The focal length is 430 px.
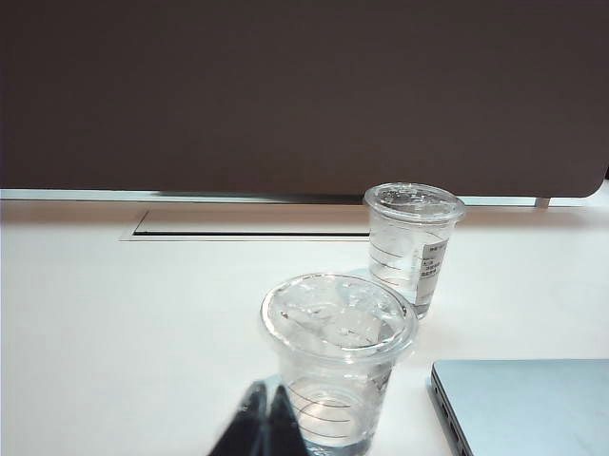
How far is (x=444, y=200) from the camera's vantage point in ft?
1.354

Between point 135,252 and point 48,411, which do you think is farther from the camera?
point 135,252

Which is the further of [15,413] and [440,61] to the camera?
[440,61]

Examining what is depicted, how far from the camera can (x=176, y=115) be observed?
63.9 cm

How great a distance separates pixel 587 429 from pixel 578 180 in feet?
1.858

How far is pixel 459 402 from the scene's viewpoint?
31.8cm

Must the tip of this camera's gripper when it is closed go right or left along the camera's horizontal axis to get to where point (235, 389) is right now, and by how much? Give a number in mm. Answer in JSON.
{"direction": "left", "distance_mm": 52}

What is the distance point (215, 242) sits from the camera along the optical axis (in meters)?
0.596

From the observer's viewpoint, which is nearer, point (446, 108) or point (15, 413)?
point (15, 413)

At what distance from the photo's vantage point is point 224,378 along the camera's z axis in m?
0.358

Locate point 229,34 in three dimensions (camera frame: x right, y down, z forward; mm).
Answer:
(-113, -266, 593)

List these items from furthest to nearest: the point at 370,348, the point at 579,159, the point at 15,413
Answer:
the point at 579,159 → the point at 15,413 → the point at 370,348

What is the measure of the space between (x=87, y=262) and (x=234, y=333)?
23.5 centimetres

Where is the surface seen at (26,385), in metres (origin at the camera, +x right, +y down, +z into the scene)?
(-0.225, 0.123, 0.339)

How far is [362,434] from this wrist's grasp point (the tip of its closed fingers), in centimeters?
20.2

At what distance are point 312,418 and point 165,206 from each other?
53.6cm

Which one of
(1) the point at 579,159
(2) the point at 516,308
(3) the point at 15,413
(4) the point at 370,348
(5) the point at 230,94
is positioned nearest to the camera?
(4) the point at 370,348

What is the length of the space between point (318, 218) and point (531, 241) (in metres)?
0.329

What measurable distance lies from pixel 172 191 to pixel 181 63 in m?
0.218

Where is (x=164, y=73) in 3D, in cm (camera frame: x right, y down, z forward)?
(-20.8, -21.9, 61.0)

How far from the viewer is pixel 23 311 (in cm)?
42.9

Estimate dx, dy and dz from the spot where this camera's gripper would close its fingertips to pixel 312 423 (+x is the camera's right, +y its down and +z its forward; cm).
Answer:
(0.9, 8.0, 16.9)

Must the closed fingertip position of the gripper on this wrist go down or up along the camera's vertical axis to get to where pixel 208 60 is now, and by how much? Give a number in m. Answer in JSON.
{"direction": "up", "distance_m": 0.274}

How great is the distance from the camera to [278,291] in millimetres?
266

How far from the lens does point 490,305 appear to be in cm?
48.6

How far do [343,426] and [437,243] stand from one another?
0.662ft

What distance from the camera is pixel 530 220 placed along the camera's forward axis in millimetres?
746
